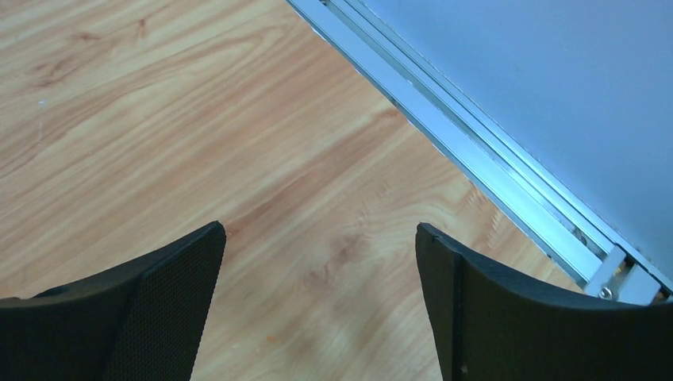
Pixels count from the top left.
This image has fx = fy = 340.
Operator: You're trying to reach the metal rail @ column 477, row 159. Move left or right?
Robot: right
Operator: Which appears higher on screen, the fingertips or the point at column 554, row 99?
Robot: the point at column 554, row 99
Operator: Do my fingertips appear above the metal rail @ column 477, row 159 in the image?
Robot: no
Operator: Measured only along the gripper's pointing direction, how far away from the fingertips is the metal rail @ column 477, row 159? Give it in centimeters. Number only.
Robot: 11.5
